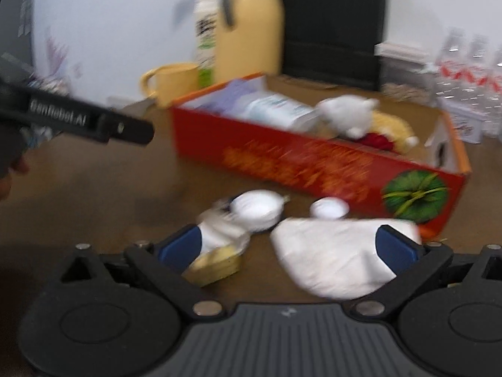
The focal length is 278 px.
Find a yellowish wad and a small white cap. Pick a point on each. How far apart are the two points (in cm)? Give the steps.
Yellowish wad: pixel (219, 256), depth ≈ 17.7 cm
Small white cap: pixel (328, 207), depth ≈ 24.9 cm
Difference in the image plane ≈ 8.7 cm
Depth difference = 24.9 - 17.7 = 7.2 cm
Distance = √(difference in the image plane² + depth difference²) = √(8.7² + 7.2²) = 11.3 cm
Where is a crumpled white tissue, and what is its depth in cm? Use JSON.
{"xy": [337, 250], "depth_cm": 19.3}
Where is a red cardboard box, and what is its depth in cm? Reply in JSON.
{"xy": [326, 161], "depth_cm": 24.5}
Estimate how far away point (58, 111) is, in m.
0.108
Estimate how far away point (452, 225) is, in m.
0.247
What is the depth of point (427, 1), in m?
0.500
